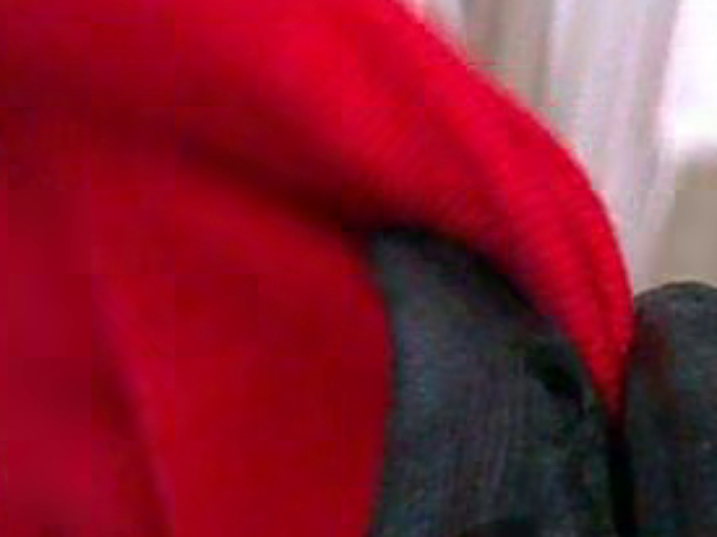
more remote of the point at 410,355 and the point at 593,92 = The point at 593,92
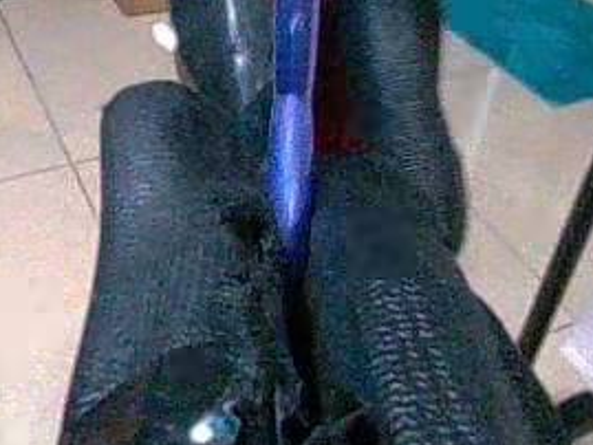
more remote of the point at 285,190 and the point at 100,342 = The point at 285,190
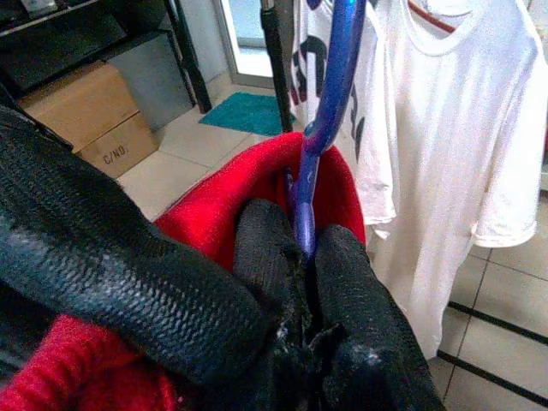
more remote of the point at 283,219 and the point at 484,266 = The point at 484,266
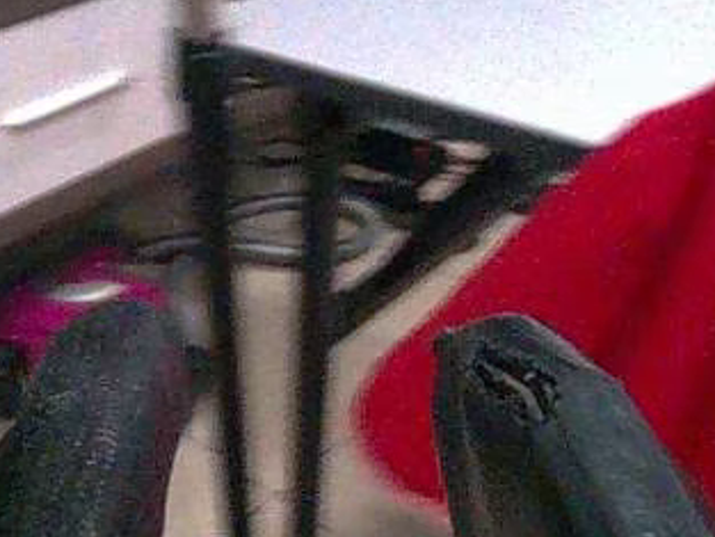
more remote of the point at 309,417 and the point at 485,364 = The point at 309,417
